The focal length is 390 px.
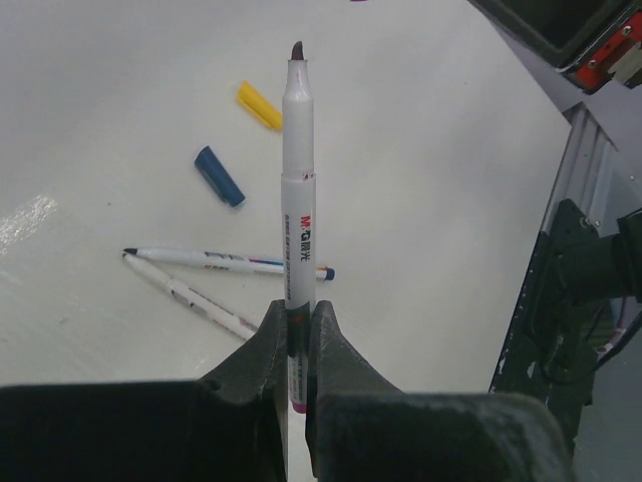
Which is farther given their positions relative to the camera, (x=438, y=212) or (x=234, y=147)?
(x=438, y=212)

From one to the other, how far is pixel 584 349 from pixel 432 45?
0.367 m

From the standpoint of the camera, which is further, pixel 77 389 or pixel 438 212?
pixel 438 212

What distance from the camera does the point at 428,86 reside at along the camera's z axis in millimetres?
403

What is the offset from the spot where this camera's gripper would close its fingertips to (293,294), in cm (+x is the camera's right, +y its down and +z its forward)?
(-0.2, -0.9, -2.4)

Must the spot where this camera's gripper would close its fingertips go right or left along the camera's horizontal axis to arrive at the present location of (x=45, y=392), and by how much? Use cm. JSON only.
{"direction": "left", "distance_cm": 1.6}

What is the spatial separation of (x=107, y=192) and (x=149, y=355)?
3.80 inches

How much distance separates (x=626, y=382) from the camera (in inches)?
17.63

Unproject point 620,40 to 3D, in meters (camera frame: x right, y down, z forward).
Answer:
(0.078, -0.054, 0.102)

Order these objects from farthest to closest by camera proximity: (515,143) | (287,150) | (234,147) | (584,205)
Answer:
(584,205) → (515,143) → (234,147) → (287,150)

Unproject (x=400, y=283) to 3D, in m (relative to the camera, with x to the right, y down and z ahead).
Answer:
(0.061, 0.032, 0.316)

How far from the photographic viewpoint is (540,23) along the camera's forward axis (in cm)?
10.6

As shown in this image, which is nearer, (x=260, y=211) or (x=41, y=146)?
(x=41, y=146)

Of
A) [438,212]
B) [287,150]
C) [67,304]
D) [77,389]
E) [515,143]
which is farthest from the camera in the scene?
[515,143]

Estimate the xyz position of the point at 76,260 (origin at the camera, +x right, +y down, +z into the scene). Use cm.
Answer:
(-13.4, 0.9, 20.7)

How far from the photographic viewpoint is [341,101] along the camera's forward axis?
33.5 cm

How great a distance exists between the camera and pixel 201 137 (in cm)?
26.1

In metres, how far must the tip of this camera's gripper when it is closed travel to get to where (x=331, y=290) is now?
0.134

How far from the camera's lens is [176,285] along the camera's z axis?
0.224 m

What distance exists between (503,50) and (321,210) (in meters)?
0.391

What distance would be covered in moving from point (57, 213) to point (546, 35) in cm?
23.3

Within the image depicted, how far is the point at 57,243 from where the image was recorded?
0.204 m

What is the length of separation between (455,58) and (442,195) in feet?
0.608

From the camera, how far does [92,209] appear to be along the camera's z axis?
217 mm

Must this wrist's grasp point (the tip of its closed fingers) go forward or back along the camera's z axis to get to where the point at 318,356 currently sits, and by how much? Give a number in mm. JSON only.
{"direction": "back", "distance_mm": 53}

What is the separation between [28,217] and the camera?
201mm

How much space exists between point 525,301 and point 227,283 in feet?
0.994
